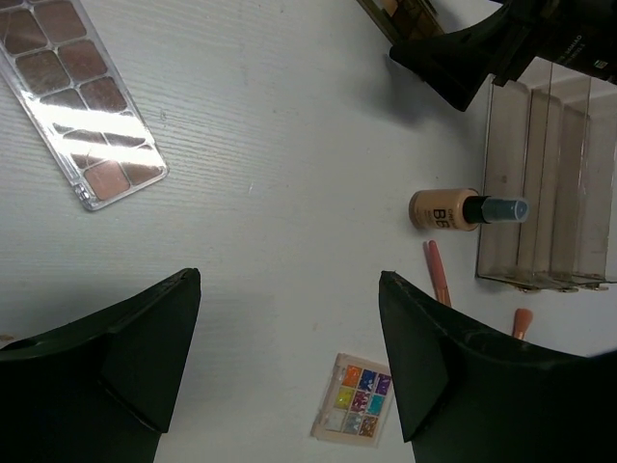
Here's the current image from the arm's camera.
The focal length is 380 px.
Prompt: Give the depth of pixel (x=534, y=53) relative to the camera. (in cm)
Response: Around 25.7 cm

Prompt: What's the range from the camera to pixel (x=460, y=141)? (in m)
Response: Around 0.384 m

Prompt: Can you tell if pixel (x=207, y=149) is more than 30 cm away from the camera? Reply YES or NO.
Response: NO

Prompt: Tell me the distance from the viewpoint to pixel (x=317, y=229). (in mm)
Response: Around 301 mm

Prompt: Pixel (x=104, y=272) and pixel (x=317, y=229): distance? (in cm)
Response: Around 15.3 cm

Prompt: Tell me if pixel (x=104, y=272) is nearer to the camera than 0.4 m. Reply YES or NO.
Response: YES

